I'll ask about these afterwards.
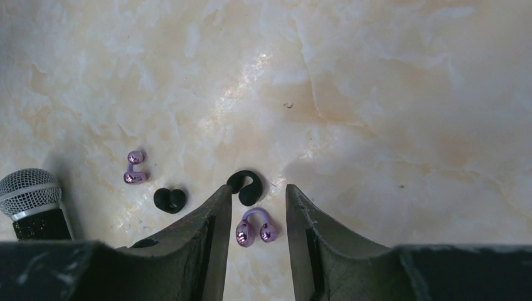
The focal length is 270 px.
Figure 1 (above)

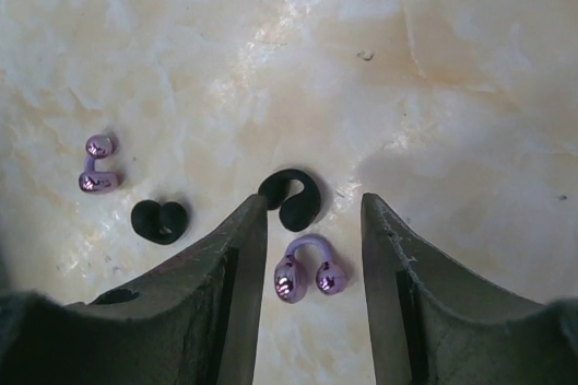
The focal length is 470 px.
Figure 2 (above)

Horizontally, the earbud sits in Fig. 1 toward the left.
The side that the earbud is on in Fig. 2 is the left.
